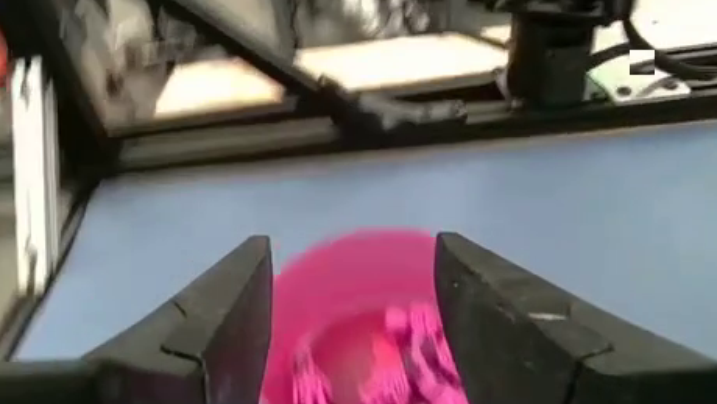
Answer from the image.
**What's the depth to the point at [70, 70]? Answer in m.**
0.341 metres from the camera.

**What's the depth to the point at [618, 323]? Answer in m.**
0.073 metres from the camera.

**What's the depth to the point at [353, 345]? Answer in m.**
0.268 metres from the camera.

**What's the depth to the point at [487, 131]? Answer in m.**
0.402 metres from the camera.

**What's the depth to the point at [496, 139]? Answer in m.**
0.403 metres from the camera.

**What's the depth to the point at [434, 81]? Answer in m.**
0.441 metres from the camera.

